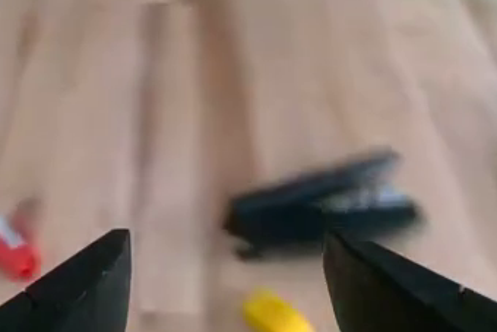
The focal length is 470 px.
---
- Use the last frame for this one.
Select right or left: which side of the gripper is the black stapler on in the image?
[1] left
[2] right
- 2
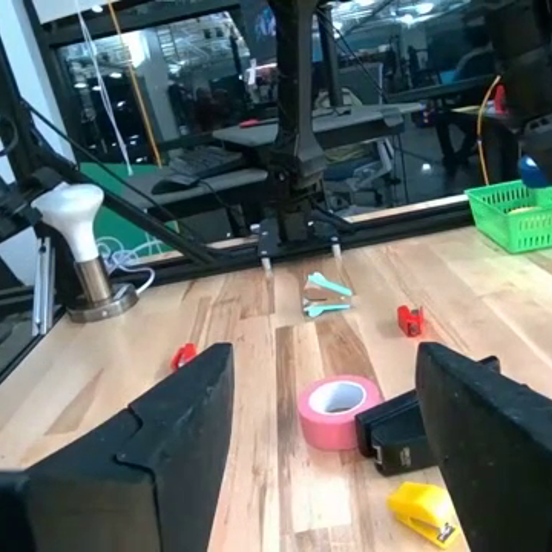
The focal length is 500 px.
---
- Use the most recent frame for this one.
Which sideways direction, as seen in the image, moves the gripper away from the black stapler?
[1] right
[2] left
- 2
